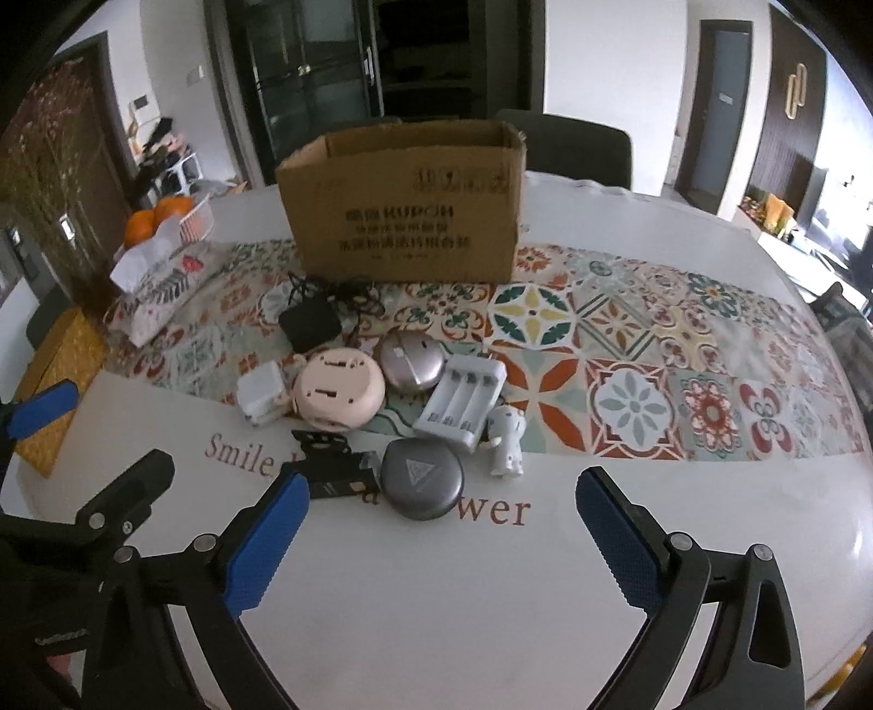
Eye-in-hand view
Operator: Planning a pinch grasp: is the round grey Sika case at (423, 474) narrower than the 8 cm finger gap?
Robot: yes
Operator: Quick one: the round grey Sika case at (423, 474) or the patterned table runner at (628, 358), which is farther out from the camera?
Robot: patterned table runner
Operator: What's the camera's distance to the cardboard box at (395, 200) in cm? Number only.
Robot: 26.7
